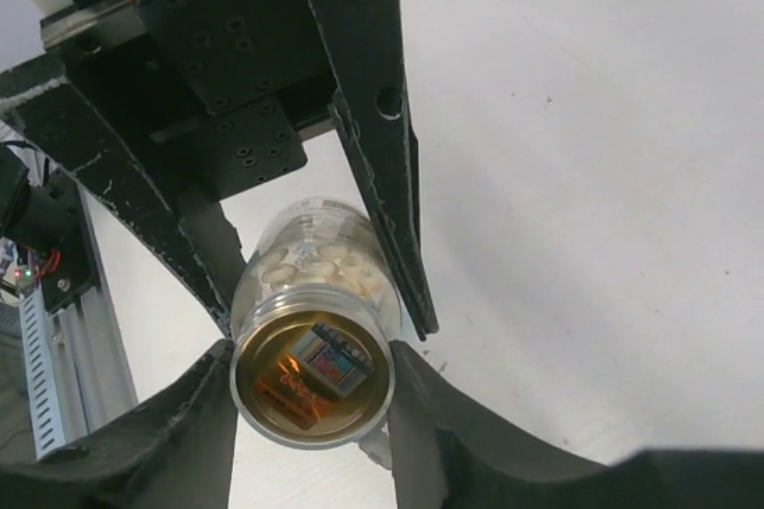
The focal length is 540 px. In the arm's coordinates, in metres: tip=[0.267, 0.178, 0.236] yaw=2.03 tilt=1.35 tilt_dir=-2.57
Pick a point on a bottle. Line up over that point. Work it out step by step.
Bottle: pixel (315, 310)
Spot straight below the gripper: (314, 351)
Error right in the image ≈ 0.013 m
Error up in the image ≈ 0.001 m
Image right, in the arm's axes = (cos(yaw), sin(yaw)) = (cos(2.03), sin(2.03)) = (-0.443, 0.896)
Image up, in the arm's axes = (-sin(yaw), cos(yaw)) = (-0.896, -0.443)
Move = error right * image right + error up * image up = 0.013 * (-0.443, 0.896) + 0.001 * (-0.896, -0.443) = (-0.007, 0.011) m
New position = tip + move = (0.267, 0.178) + (-0.007, 0.011) = (0.260, 0.189) m
Distance to move = sqrt((-0.007)^2 + 0.011^2) = 0.013 m
Lined up to begin with (within 0.02 m)? 0.013 < 0.02, so yes
